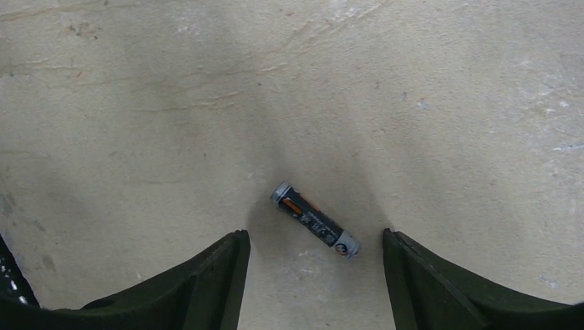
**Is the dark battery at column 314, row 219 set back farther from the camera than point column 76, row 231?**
Nope.

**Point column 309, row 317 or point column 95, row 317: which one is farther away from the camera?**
Point column 309, row 317.

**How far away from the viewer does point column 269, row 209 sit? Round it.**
0.16 m.

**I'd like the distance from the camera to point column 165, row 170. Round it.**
0.17 m.

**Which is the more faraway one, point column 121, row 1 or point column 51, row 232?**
Point column 51, row 232.

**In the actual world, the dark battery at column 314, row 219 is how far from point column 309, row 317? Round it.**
0.05 m.

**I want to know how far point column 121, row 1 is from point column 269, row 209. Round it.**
0.11 m.

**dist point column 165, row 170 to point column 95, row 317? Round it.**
0.13 m.

